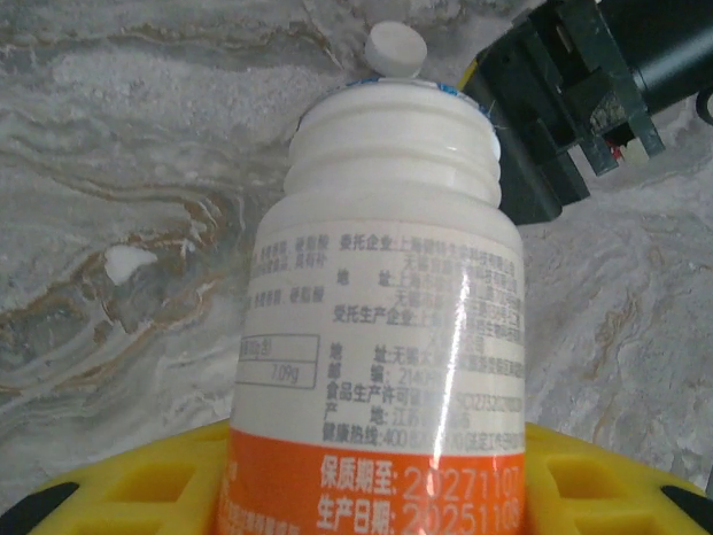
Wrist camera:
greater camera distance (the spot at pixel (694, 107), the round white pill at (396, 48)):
the spot at pixel (694, 107)
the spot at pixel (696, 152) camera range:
37 cm
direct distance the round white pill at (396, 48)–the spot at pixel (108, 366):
26 cm
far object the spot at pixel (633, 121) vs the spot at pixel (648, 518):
the spot at pixel (633, 121)
